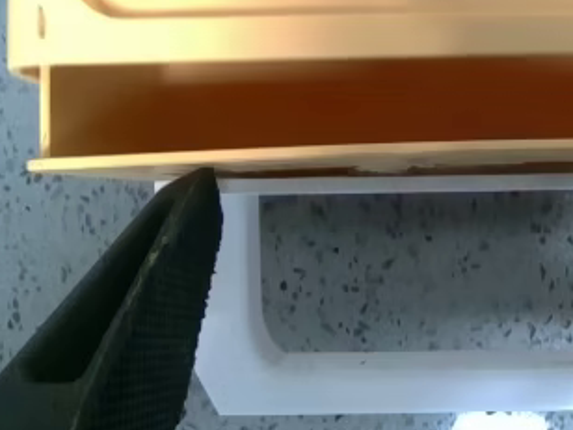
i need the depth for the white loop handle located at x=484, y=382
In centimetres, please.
14.0 centimetres

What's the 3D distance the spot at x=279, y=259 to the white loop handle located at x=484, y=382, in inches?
2.9 inches

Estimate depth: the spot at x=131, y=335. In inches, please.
3.3 inches

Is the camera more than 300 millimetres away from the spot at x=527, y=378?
no

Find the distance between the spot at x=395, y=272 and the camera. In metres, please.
0.180 metres

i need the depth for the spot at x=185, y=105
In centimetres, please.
13.5 centimetres

